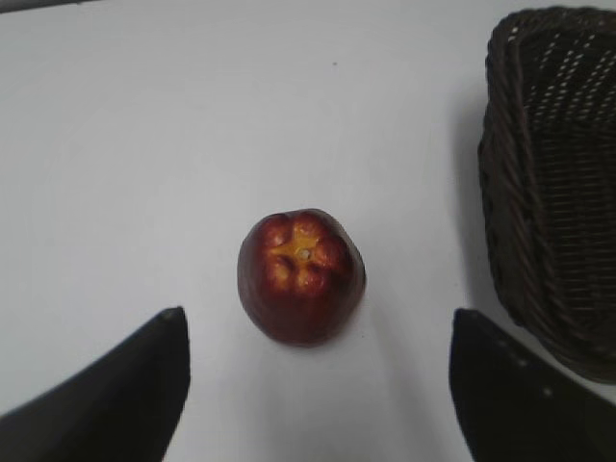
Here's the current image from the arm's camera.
**Question:** Does the apple at (300, 278) lie closer than 7.7 inches to the tips of the claw?
**Answer:** yep

